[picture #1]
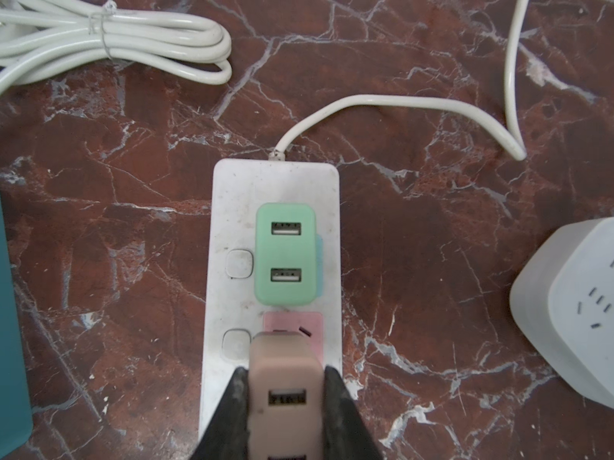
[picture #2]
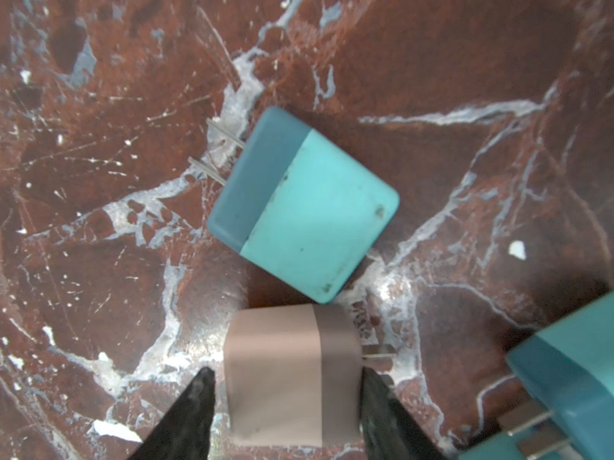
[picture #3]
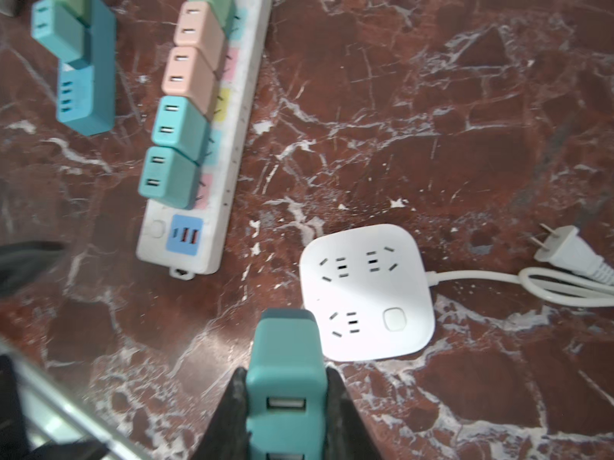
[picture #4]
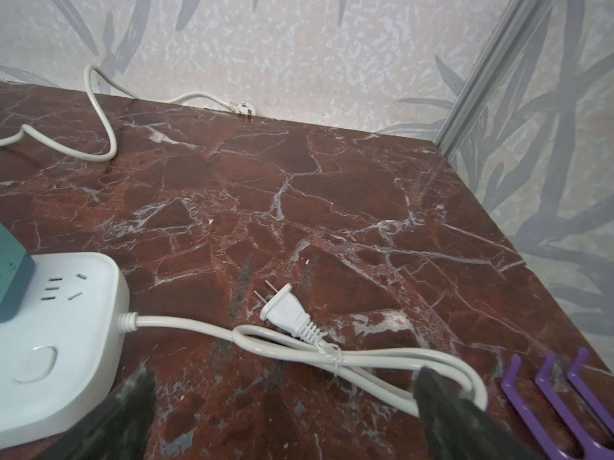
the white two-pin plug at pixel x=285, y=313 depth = 0.189 m
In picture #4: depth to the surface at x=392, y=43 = 0.415 m
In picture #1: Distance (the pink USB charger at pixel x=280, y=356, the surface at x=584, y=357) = 0.201 m
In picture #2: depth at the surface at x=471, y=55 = 0.091 m
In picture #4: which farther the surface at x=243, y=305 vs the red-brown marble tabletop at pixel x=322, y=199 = the red-brown marble tabletop at pixel x=322, y=199
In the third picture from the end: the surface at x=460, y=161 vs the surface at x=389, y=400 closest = the surface at x=389, y=400
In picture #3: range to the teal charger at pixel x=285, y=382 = 0.079 m
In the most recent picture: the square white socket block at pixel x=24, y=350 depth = 0.128 m
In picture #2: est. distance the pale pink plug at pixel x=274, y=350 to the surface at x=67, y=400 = 0.131 m
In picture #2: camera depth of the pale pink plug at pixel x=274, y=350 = 0.084 m
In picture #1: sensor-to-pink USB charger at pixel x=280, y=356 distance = 0.082 m
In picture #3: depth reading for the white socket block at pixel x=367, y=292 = 0.216 m
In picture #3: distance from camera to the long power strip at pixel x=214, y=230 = 0.239 m
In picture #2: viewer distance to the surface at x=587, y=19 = 0.089 m
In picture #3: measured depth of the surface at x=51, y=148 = 0.311 m
